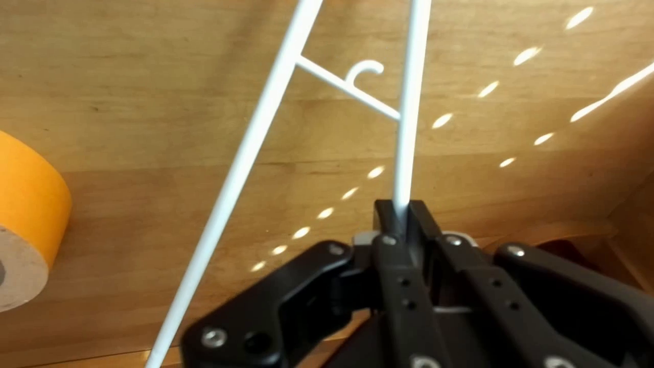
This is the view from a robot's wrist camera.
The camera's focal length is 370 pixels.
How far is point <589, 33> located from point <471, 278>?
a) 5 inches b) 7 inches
b)
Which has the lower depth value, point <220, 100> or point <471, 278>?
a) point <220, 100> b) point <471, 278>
b)
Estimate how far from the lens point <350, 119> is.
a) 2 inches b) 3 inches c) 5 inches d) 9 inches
d)
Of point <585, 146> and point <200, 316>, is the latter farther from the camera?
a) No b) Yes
b)
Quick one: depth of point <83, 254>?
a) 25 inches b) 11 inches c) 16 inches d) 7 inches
b)
